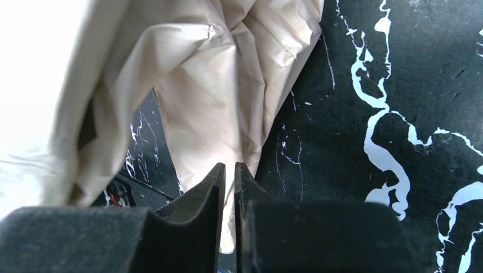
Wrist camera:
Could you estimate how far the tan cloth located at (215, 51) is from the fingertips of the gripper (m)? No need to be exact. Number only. 0.07
